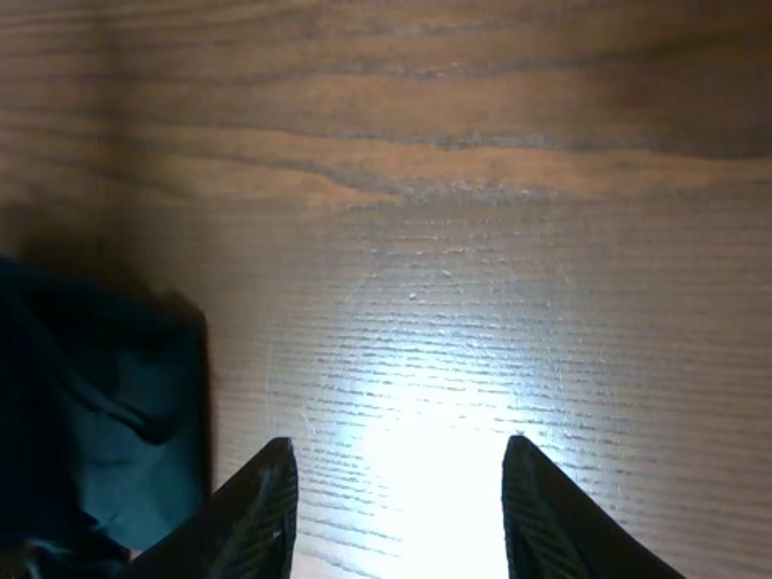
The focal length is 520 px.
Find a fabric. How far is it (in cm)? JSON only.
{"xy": [47, 375], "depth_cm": 22.9}
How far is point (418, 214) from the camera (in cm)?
20.7
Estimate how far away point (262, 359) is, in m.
0.242
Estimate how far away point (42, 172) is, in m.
0.266
